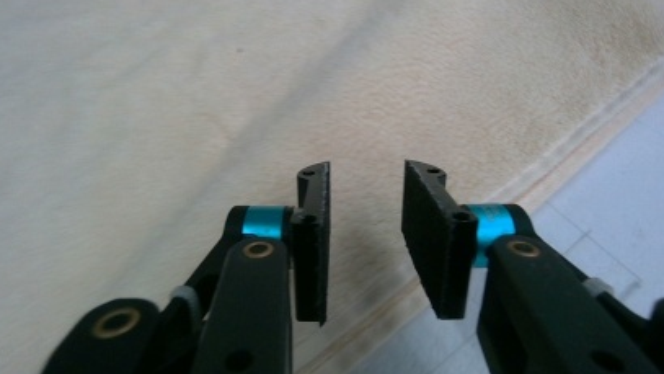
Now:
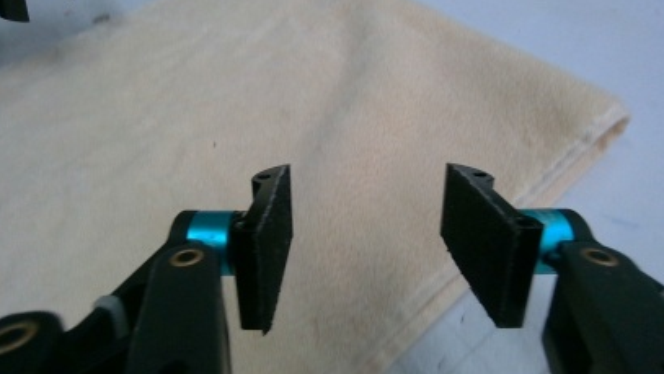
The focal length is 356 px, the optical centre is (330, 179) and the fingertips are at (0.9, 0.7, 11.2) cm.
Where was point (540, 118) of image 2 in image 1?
[616, 35]
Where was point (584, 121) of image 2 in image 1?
out of view
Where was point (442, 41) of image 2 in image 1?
out of view
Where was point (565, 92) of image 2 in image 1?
[649, 5]
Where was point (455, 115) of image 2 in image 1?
[515, 31]
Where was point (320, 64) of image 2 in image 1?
out of view
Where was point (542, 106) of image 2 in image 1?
[620, 22]
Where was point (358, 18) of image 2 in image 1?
out of view
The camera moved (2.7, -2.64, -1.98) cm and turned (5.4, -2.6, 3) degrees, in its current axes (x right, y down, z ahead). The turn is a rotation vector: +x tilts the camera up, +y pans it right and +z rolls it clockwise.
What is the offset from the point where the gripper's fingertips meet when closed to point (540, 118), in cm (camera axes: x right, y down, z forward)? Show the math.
Same point in image 1: (616, 35)
Lens distortion: small
With the camera's turn undone = (616, 35) rotated by (-5.4, 2.6, -3) degrees = (625, 53)
Disparity in x = 625 - 540 = 85 px
Pixels from centre = 625 - 330 = 295 px
Depth = (focal length × move right - pixels from centre × move ahead) / disparity = (356 × 2.7 - 295 × (-1.98)) / 85 = (961.2 - (-584.1)) / 85 = 1545.3 / 85 = 18.2 cm
Right of the camera = (x - centre x) × depth / focal length = (540 - 330) × 18.2 / 356 = 10.7 cm
Down from the camera = (y - centre y) × depth / focal length = (118 - 179) × 18.2 / 356 = -3.1 cm
Offset = (right, down, depth) - fingertips = (10.7, -3.1, 18.2) - (0.9, 0.7, 11.2) = (9.8, -3.8, 7.0) cm
Between the fingers? no
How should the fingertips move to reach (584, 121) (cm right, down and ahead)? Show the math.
Same point in image 1: out of view, so can't triangulate
Depth ≈ 16.8 cm
Right of the camera = (x - centre x) × depth / focal length = (584 - 330) × 16.8 / 356 = 12.0 cm
Down from the camera = (y - centre y) × depth / focal length = (121 - 179) × 16.8 / 356 = -2.7 cm
Offset = (right, down, depth) - fingertips = (12.0, -2.7, 16.8) - (0.9, 0.7, 11.2) = (11.1, -3.4, 5.6) cm
Between the fingers? no
